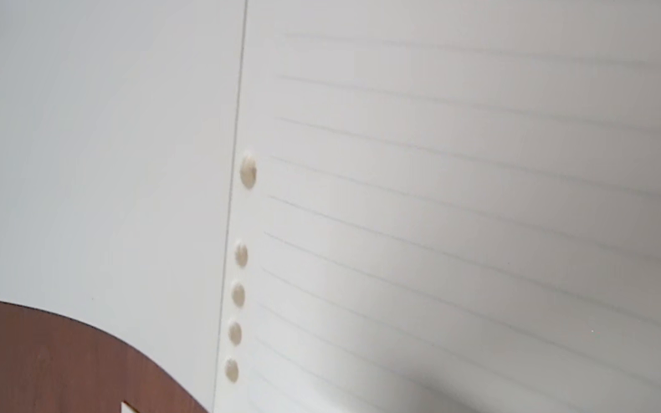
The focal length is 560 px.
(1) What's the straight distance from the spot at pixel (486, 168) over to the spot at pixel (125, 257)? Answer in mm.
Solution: 124 millimeters
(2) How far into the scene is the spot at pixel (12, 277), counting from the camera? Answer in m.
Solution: 0.249 meters
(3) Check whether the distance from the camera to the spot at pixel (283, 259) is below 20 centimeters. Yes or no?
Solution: yes
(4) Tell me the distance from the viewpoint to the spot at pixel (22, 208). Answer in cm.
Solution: 23.3 centimeters
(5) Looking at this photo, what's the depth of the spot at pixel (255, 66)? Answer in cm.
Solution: 13.0 centimeters
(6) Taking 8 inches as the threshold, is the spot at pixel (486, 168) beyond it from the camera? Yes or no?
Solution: no
